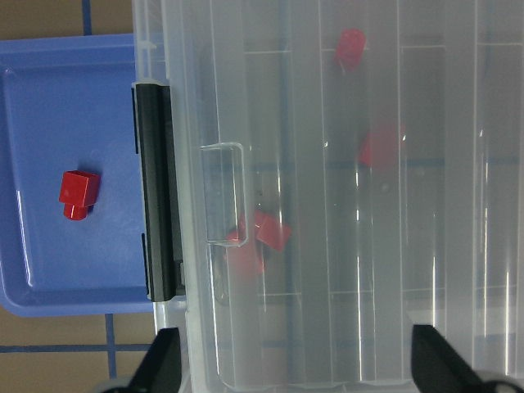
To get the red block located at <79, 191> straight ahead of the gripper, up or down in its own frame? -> up
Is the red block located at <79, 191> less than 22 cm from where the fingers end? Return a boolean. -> false
